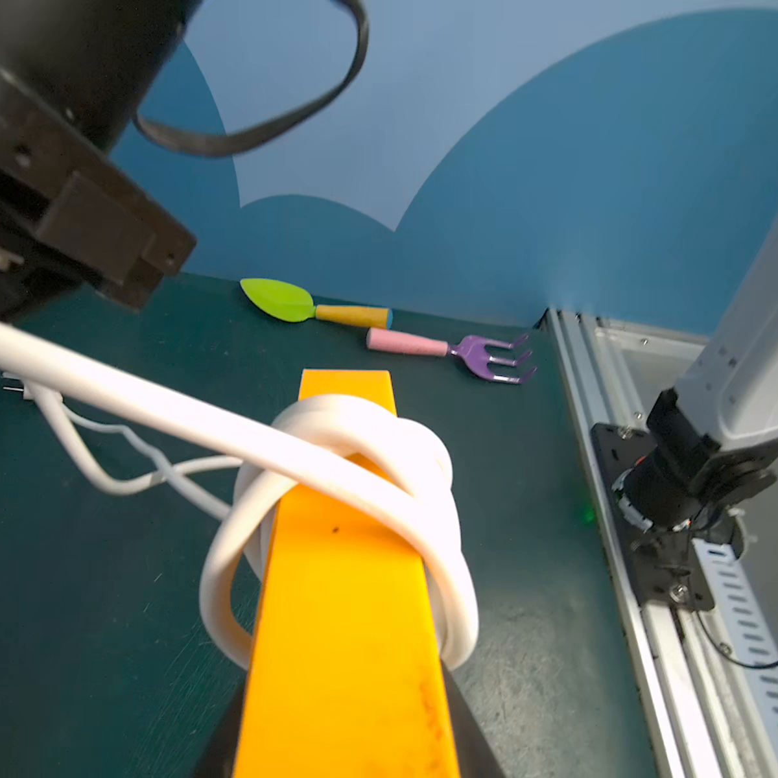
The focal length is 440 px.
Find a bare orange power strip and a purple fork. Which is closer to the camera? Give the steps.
Bare orange power strip: pixel (344, 708), depth: about 6.9 cm
Purple fork: pixel (382, 338), depth: about 52.0 cm
Compare the depths: 6.9 < 52.0
Answer: bare orange power strip
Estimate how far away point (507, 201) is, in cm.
53.1
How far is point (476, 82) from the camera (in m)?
0.45
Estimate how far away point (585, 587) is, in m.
0.39
